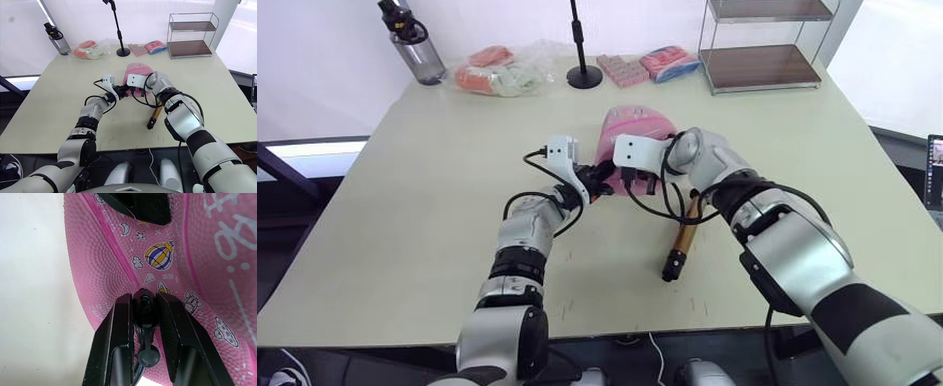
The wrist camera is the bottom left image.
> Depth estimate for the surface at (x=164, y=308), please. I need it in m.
About 0.083 m.
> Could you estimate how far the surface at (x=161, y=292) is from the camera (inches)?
About 3.7 in.
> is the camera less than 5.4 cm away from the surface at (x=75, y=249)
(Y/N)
N.
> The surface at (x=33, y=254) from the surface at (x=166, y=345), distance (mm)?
About 106 mm.
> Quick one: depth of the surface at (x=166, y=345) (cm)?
About 7.8 cm.
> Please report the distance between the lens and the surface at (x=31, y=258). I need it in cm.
About 11.0 cm.
